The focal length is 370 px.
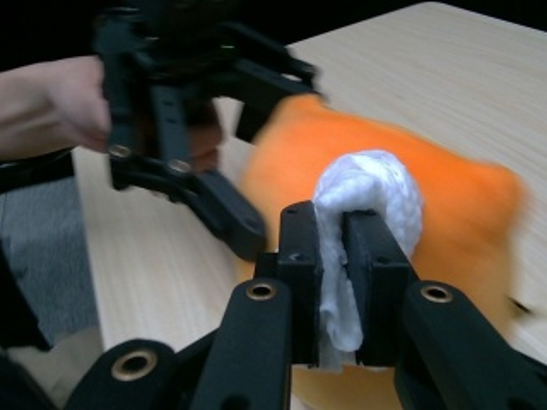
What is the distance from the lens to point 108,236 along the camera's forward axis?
0.313 meters

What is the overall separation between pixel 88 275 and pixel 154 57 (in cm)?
119.2

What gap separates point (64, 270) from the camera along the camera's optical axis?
4.016ft

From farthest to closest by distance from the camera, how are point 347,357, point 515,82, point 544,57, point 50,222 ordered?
point 50,222 > point 544,57 > point 515,82 > point 347,357

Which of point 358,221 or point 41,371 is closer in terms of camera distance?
point 358,221

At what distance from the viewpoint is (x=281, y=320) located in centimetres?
6.0

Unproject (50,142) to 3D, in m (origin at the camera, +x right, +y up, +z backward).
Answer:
(-0.147, 0.041, -0.251)

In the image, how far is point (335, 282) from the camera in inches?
3.39

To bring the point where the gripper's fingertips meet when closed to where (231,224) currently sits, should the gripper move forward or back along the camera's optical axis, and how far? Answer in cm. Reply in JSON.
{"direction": "forward", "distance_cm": 3.1}

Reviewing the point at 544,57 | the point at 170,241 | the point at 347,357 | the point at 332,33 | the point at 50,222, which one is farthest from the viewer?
the point at 50,222

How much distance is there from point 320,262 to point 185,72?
0.425 feet

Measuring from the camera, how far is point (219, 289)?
258 millimetres

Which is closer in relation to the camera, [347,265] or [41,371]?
[347,265]

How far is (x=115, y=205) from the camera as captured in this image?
34.1cm

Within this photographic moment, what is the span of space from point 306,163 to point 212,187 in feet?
0.127

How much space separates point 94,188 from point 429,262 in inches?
13.45

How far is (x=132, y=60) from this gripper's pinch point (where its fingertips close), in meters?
0.116

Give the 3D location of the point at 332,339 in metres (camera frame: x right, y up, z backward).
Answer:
(0.013, -0.029, -0.079)

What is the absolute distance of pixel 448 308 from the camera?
6.1 cm

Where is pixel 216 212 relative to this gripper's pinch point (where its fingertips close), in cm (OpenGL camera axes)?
(-3.6, 0.3, -3.5)

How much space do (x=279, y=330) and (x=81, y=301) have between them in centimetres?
123.9

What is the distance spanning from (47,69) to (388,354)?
25.0 centimetres

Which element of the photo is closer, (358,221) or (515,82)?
(358,221)

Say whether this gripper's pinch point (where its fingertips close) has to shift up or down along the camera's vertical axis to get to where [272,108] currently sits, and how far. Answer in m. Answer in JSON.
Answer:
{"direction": "up", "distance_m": 0.056}

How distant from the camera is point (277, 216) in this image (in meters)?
0.135

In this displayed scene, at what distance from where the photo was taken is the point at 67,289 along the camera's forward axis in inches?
45.93

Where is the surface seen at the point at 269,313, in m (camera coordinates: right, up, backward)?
(-0.001, -0.018, -0.062)
